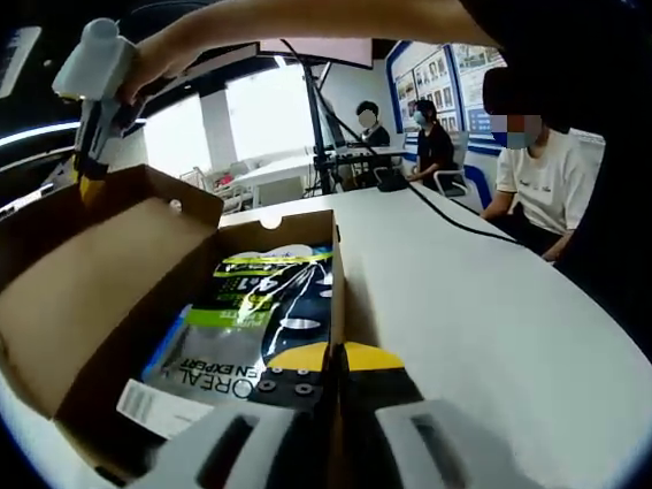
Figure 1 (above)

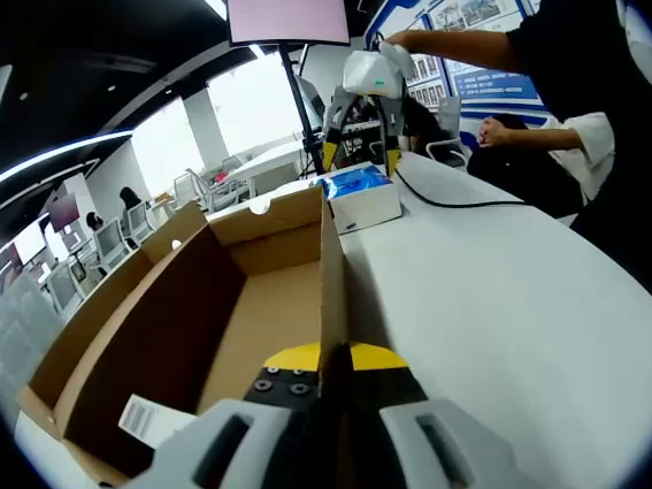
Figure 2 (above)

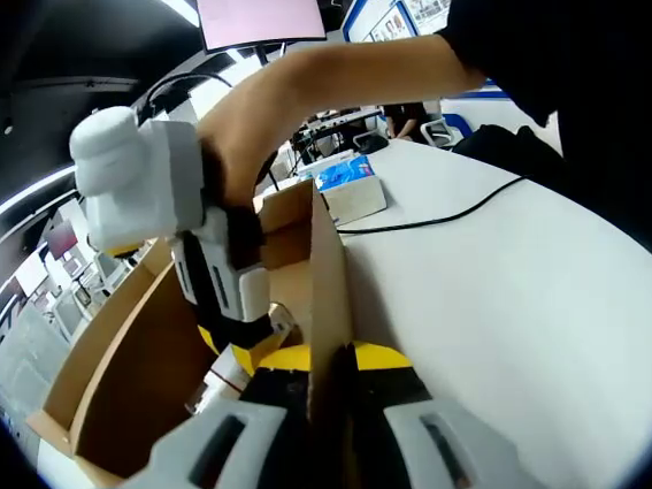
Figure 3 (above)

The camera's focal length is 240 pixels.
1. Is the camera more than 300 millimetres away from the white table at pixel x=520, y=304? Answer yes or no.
No.
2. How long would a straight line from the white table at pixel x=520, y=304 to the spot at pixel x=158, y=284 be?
It's about 301 millimetres.
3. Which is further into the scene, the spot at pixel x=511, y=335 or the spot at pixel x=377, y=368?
The spot at pixel x=511, y=335.
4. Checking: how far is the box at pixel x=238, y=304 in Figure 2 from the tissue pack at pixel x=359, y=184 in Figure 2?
Just about 233 millimetres.
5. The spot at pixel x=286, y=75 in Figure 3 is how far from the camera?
Somewhere near 116 millimetres.
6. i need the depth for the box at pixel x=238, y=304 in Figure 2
It's about 260 millimetres away.
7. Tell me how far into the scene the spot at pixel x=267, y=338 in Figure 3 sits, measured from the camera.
It's 149 millimetres away.
